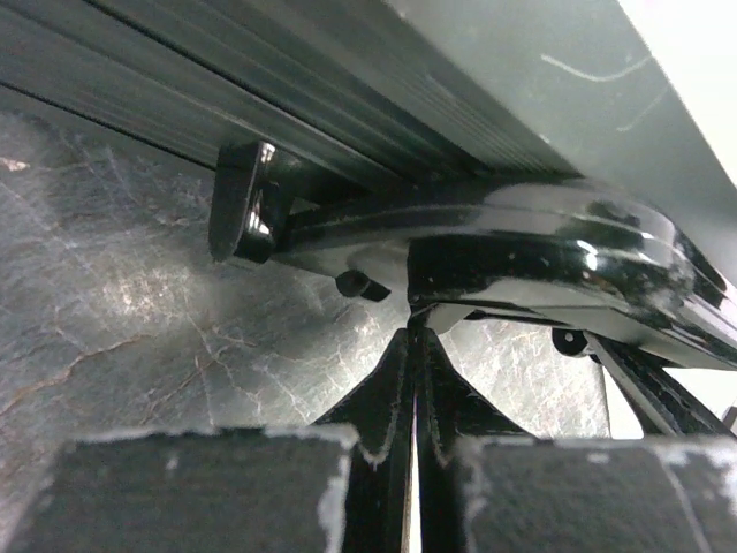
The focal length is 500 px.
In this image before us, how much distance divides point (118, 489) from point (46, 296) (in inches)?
3.40

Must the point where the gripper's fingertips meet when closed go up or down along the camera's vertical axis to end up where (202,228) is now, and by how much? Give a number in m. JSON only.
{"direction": "up", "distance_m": 0.030}

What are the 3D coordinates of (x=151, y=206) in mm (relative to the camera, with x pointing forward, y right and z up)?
(116, -48, 16)

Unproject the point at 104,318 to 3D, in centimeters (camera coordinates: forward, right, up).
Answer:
(11.1, -5.5, -0.9)

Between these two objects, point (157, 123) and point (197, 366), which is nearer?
point (157, 123)

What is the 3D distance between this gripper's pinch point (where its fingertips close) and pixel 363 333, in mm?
18

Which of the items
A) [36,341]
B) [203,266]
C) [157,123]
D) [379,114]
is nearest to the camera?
[379,114]

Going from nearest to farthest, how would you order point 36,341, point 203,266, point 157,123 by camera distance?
1. point 157,123
2. point 36,341
3. point 203,266

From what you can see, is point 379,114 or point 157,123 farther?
point 157,123

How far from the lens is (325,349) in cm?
14.8

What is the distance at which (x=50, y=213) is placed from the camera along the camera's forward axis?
0.343 feet

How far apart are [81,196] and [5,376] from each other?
0.122 ft

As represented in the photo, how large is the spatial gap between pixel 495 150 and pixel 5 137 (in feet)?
0.30

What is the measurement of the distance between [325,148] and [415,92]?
24 mm

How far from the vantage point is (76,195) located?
0.352 feet

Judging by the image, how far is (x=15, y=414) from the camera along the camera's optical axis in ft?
0.34

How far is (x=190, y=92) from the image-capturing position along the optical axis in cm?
6.7

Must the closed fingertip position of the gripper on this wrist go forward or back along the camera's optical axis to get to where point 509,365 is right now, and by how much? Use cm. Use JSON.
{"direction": "forward", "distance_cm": 6.1}

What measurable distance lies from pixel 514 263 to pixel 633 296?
0.052 ft

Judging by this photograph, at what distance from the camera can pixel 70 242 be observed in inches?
4.21

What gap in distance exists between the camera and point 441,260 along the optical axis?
0.07 meters

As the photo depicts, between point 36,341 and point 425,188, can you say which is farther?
point 36,341

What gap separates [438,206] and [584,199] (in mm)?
18

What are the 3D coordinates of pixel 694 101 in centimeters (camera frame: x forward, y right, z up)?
(6.4, 4.5, 2.4)

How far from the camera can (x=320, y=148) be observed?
0.241 feet

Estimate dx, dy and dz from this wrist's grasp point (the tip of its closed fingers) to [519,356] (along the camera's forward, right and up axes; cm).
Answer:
(6.6, 5.3, -1.7)

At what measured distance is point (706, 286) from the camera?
0.08 meters
